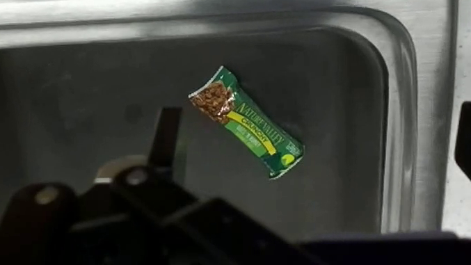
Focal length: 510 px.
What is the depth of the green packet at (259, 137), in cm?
56.9
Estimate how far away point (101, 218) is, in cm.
10.6
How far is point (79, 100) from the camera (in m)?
0.542
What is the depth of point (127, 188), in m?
0.109
